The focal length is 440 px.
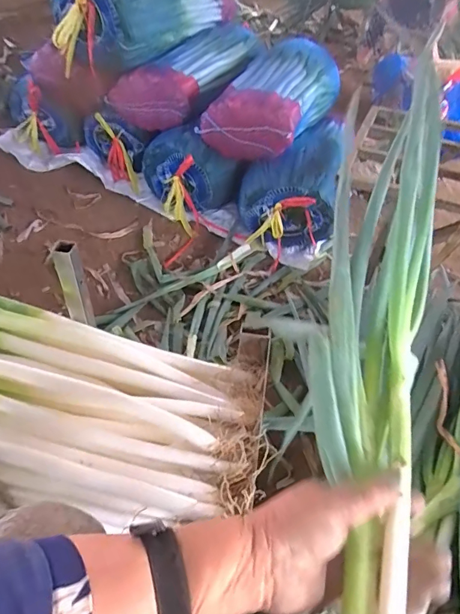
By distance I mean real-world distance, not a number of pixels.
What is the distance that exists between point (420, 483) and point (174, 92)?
116.9cm

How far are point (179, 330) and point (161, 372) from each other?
429mm

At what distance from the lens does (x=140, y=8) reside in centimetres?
118.1

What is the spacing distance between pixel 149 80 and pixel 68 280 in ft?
2.944

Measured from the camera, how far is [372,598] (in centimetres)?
29.1

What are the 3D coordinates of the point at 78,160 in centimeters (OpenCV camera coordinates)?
(-50.0, -48.7, 144.9)

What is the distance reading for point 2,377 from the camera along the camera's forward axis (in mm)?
511

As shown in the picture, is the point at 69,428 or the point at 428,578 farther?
the point at 69,428

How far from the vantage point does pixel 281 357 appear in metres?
1.007

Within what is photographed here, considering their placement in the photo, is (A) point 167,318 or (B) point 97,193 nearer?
(A) point 167,318

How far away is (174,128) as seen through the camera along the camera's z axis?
135.8 centimetres

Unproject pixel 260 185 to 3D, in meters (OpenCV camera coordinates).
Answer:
(0.087, -0.351, 1.261)

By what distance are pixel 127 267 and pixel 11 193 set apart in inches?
22.00

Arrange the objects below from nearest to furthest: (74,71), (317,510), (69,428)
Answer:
(317,510) < (69,428) < (74,71)

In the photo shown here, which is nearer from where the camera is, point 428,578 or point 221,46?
point 428,578

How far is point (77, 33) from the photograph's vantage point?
1.260m

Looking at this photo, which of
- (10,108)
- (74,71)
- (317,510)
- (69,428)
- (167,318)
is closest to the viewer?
(317,510)

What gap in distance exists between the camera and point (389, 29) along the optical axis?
2.408m

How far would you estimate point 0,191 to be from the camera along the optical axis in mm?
1427

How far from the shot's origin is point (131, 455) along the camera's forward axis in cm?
49.2

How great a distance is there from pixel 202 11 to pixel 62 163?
71.5cm

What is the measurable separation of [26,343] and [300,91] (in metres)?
1.086

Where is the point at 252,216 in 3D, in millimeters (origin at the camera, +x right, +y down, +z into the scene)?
(67, -269, 1301)
